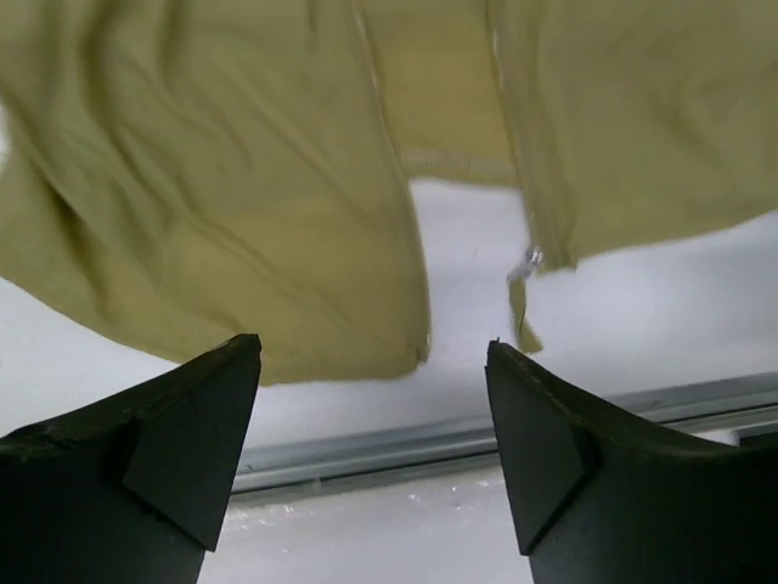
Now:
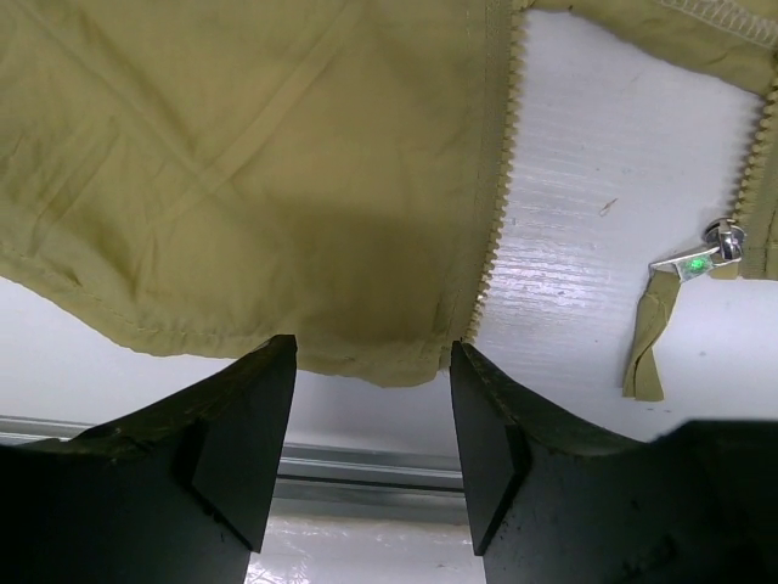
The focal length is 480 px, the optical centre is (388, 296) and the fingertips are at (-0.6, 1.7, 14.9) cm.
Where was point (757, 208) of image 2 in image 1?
[540, 237]
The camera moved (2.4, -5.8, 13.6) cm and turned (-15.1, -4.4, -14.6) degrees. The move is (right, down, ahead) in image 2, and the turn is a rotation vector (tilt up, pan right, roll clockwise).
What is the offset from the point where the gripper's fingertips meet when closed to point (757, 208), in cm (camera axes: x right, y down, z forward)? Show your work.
In image 1: (540, 237)
Lens distortion: small
With the camera's turn undone = (540, 237) rotated by (15.1, 4.4, 14.6) degrees = (620, 149)
Shift in x = 620 − 757 = -137 px
Pixels from centre = 620 − 388 = 232 px
Depth = (focal length × move right − pixels from centre × move ahead) / shift = (480 × 2.4 − 232 × 13.6) / (-137) = (1152 − 3155.2) / (-137) = -2003.2 / (-137) = 14.6 cm
Right of the camera ≈ 11.4 cm
Down from the camera ≈ -2.7 cm
From the fingertips = (right, down, depth) − fingertips = (11.4, -2.7, 14.6) − (-0.6, 1.7, 14.9) = (12.0, -4.4, -0.3) cm
Would the fingertips close on that exact spot? no
